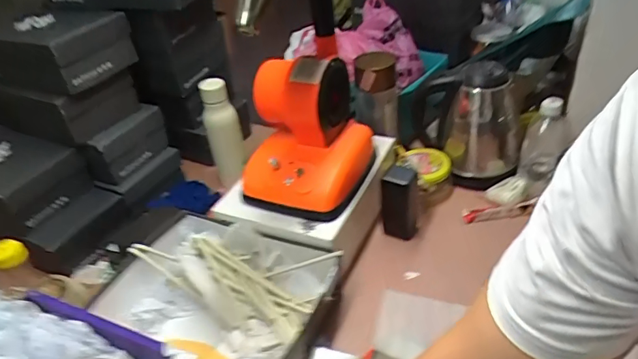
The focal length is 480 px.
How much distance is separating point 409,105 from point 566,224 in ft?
2.456

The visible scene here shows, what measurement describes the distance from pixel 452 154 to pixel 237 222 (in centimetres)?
46.5

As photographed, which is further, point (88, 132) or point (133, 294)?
point (88, 132)

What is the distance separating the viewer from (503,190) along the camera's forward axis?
898mm

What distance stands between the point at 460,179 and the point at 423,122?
171 millimetres

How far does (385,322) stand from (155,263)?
1.265 ft

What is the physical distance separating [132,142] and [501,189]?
2.330 ft

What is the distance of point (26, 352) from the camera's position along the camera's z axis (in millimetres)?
548

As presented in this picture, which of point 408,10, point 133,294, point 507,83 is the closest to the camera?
point 133,294

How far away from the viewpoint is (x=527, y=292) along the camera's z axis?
0.276 meters

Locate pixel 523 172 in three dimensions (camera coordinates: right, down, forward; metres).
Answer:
(0.384, -0.013, 0.905)

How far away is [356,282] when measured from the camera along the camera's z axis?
80.4cm

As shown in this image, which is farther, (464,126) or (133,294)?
(464,126)

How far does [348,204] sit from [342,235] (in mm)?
54

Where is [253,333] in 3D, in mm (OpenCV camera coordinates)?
(-99, 234, 730)

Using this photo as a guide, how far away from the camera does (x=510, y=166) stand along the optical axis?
945 mm

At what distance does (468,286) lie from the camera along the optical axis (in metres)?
0.787

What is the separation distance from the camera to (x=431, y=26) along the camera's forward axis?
112.9 cm

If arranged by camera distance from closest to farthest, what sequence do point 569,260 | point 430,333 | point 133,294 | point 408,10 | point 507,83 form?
point 569,260, point 430,333, point 133,294, point 507,83, point 408,10

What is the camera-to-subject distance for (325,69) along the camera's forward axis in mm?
760

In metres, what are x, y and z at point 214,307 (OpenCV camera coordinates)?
(-0.159, 0.195, 0.737)

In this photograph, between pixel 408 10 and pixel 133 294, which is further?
pixel 408 10

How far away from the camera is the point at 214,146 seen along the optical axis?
110.0 cm
